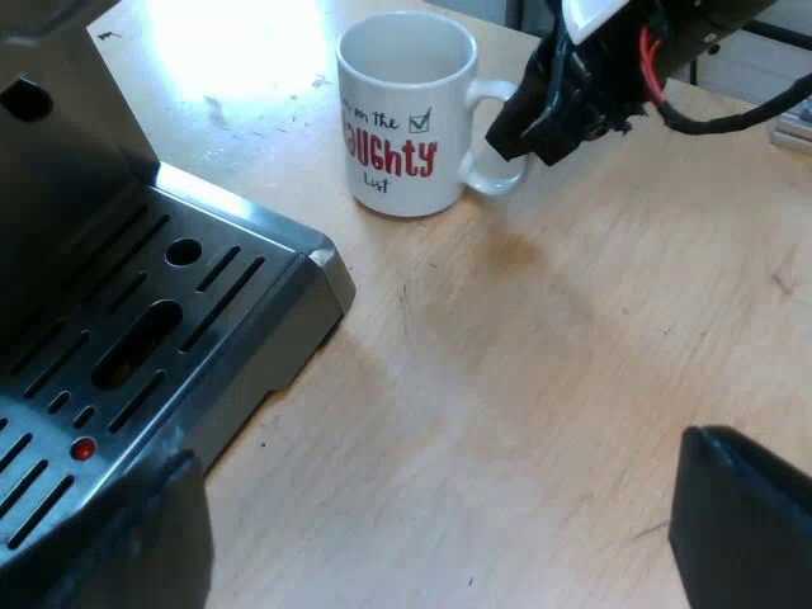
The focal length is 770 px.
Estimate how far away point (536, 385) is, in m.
0.423
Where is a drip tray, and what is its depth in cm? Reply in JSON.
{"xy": [179, 314], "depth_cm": 38.9}
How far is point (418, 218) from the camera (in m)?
0.495
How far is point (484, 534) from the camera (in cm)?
37.5
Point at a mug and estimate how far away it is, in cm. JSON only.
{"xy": [410, 85], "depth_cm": 39.7}
